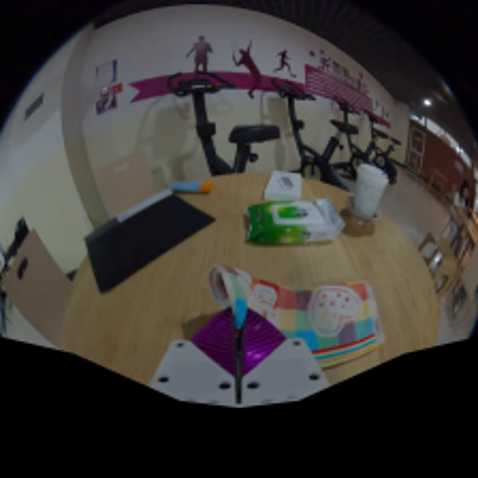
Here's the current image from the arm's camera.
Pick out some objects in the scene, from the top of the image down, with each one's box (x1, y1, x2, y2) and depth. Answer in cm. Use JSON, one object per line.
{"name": "black exercise bike", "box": [169, 73, 280, 175], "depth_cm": 102.4}
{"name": "black exercise bike", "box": [271, 79, 359, 190], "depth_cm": 182.4}
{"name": "wooden chair", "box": [96, 152, 158, 218], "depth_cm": 102.3}
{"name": "white paper cup", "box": [354, 164, 388, 218], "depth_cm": 34.4}
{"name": "white box", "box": [265, 171, 301, 201], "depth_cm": 54.1}
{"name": "blue and orange marker", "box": [171, 181, 213, 194], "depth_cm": 59.5}
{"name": "black folder", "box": [85, 194, 213, 292], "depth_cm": 39.2}
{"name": "green wet wipes pack", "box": [248, 198, 344, 245], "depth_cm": 38.5}

